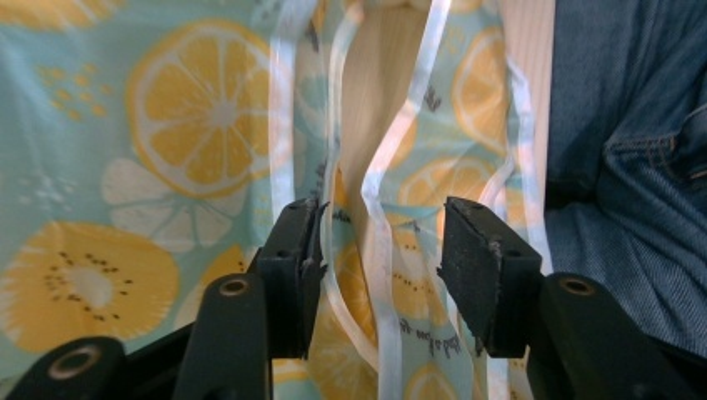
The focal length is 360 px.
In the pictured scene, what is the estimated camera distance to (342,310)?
0.511 ft

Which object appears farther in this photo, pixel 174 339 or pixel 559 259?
pixel 559 259

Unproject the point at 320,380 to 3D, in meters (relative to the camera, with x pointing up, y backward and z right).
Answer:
(-0.076, -0.152, -0.014)

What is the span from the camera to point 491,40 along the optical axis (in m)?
0.15

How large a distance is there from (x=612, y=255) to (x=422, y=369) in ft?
0.51

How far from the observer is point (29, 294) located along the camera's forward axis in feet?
0.35

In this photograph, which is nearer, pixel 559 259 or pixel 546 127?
pixel 546 127

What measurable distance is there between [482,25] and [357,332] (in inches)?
5.49

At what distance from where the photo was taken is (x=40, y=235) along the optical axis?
0.10 meters

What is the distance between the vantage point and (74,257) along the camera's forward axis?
0.11 metres

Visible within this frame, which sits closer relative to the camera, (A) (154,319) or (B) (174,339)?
(B) (174,339)

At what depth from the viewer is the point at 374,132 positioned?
0.18 m

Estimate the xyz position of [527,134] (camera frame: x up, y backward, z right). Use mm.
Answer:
(32, -173, 84)

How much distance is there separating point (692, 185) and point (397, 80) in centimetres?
17.6

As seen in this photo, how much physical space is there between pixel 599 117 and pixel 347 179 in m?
0.21

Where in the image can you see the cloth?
[165, 150]

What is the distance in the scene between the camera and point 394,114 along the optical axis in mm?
184

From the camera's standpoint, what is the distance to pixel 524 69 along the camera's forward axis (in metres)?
0.18
